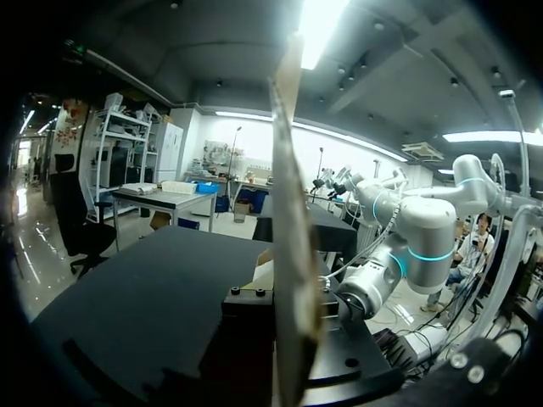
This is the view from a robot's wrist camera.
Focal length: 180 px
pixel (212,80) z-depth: 3.24 m
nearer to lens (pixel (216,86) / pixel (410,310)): Pixel (410,310)
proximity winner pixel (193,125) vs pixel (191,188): Pixel (191,188)
